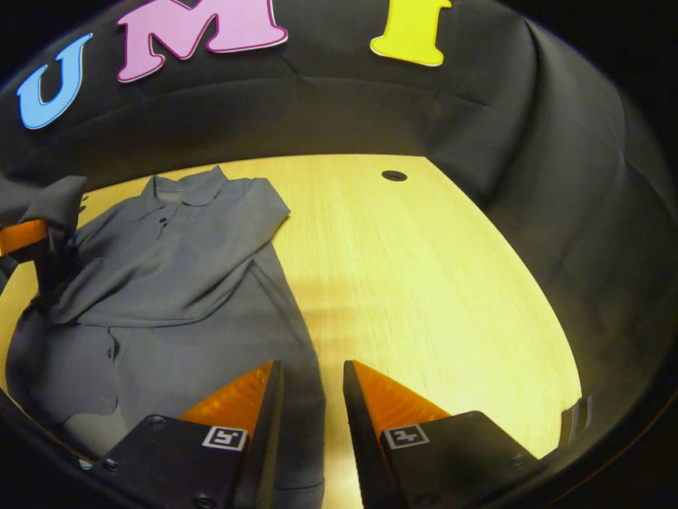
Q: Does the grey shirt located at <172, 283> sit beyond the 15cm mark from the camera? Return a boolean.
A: true
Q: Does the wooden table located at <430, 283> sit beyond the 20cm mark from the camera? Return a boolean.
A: true
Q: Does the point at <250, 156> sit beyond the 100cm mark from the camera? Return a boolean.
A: false
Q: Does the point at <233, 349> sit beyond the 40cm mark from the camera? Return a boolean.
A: false
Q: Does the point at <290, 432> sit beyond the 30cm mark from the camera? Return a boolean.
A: false
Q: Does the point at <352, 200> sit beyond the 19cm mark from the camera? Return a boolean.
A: true
